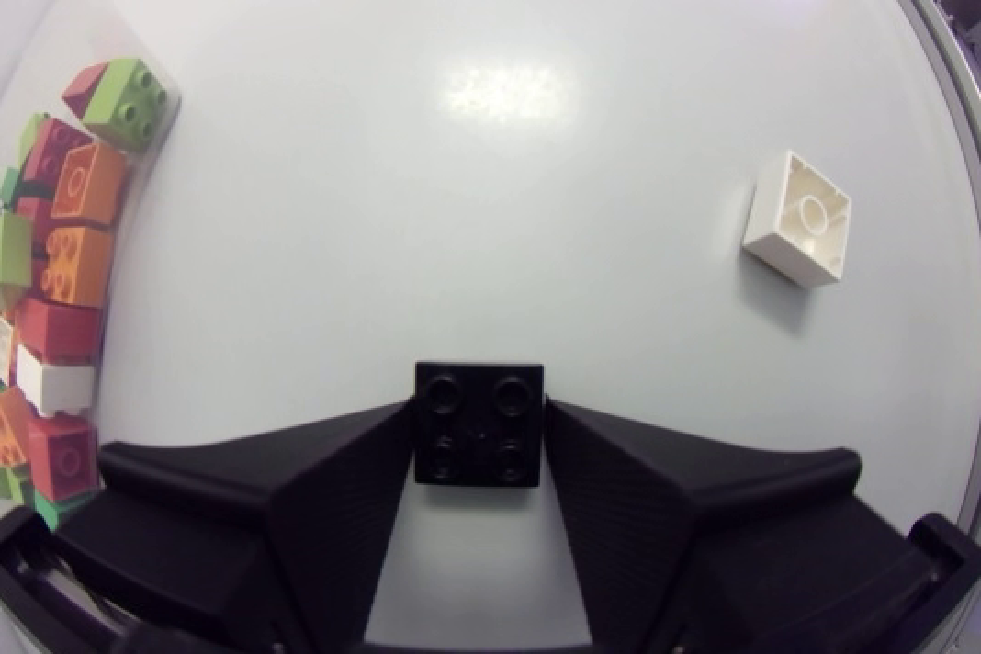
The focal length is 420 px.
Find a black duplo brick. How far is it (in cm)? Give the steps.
Position in the image: (480, 423)
Edges: (413, 423), (542, 426)
Size in the image = √((542 - 413)² + (426 - 423)²) = 129 px
Physical size ≈ 3.0 cm
Depth = focal length · physical size / size in the image = 420 · 3.0 / 129 = 9.8 cm
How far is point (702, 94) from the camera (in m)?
0.125
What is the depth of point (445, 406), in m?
0.094
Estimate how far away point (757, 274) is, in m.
0.117
